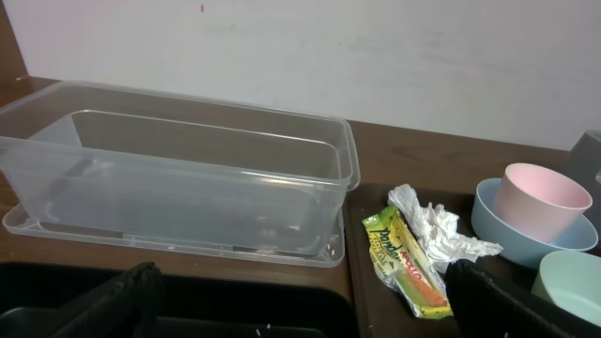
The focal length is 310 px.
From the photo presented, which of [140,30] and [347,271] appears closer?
[347,271]

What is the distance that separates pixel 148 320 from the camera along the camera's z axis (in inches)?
3.44

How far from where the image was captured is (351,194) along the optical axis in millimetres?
401

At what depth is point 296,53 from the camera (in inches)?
21.75

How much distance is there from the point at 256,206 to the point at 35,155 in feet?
0.593

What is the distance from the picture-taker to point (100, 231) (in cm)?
30.1

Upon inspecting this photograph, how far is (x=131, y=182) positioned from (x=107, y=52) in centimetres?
44.7

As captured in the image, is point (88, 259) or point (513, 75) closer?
point (88, 259)

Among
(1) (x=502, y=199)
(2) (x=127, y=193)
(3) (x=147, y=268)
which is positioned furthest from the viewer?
(1) (x=502, y=199)

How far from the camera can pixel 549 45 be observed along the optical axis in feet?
1.723

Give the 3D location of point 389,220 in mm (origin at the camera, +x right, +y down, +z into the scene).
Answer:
(96, 56, 340)

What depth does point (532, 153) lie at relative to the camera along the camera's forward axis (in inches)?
23.31

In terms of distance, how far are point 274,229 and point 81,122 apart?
0.263m

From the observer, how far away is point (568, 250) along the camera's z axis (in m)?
0.285

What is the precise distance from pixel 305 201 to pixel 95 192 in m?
0.186

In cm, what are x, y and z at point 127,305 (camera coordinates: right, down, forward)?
(-4.5, 3.5, 7.7)

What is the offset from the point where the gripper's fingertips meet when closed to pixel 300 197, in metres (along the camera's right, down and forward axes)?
(-0.001, -0.010, 0.161)

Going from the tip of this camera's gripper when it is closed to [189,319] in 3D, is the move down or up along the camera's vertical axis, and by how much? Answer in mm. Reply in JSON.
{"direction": "down", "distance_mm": 85}

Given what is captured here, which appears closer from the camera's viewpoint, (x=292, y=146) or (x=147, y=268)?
(x=147, y=268)

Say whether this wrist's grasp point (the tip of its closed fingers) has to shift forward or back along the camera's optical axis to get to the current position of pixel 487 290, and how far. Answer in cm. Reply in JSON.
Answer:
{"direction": "back", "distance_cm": 1.9}

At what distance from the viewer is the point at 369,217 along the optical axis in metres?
0.351

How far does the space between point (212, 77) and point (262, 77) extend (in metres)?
0.096

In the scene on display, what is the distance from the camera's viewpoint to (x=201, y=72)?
0.578m

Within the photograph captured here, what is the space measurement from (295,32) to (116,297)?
1.756 feet

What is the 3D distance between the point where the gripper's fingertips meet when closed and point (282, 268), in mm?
209

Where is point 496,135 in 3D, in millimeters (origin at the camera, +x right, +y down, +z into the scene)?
(395, -70, 619)

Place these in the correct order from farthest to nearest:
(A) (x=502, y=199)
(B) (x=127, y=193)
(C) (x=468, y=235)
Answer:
(C) (x=468, y=235)
(A) (x=502, y=199)
(B) (x=127, y=193)
